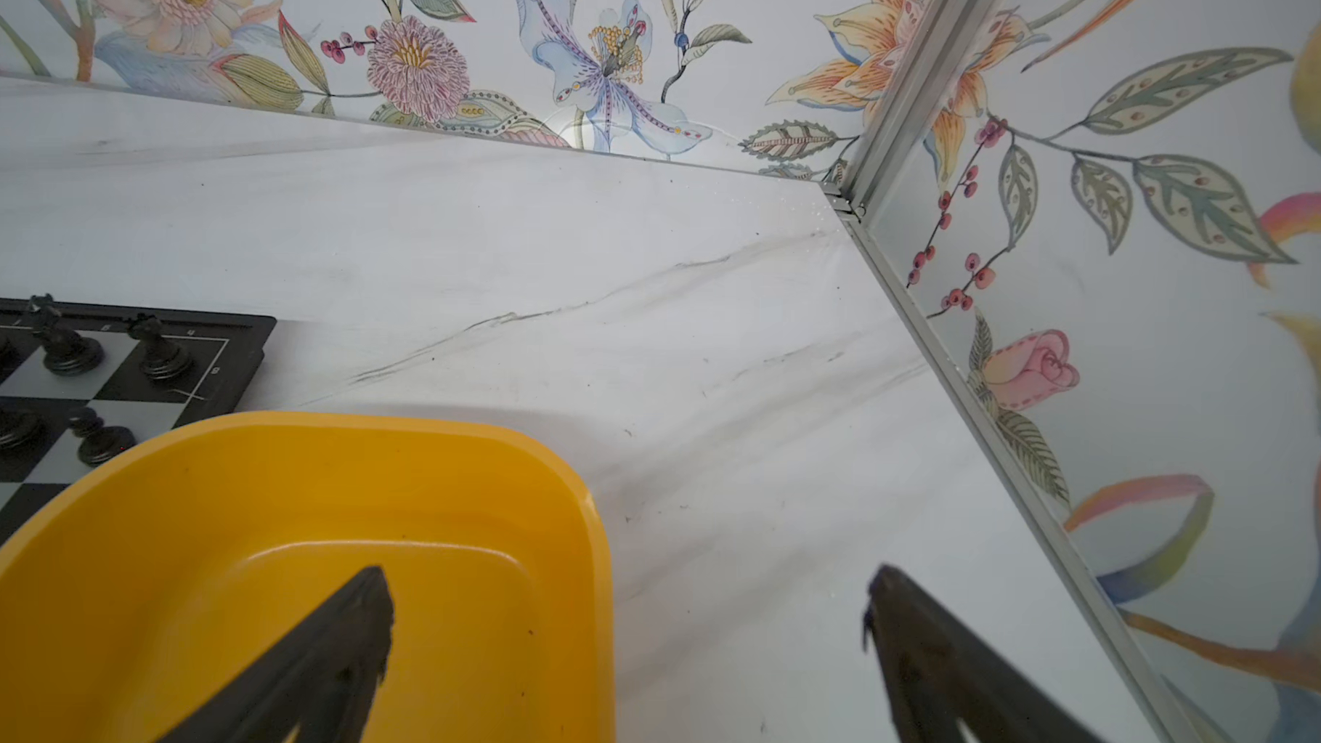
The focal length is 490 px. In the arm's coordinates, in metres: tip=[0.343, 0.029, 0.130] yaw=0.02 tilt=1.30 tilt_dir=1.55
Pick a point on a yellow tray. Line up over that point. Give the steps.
Yellow tray: at (173, 508)
Spot straight below the gripper: (590, 671)
Offset right in the picture ≈ -0.137 m
Offset up in the picture ≈ 0.044 m
Picture right, in the arm's axes = (cos(yaw), sin(yaw)) = (cos(0.02), sin(0.02)) = (1.000, 0.020)
Picture up, in the arm's axes = (-sin(yaw), cos(yaw)) = (-0.020, 1.000)
Move = offset right · picture right + offset up · picture up = -0.137 · (1.000, 0.020) + 0.044 · (-0.020, 1.000) = (-0.138, 0.041) m
Target = tip + move = (0.343, 0.029) + (-0.138, 0.041) = (0.205, 0.070) m
Length of the move = √((-0.138)² + 0.041²) = 0.144 m
Already lined up (within 0.02 m)? 0.144 ≥ 0.02, so no
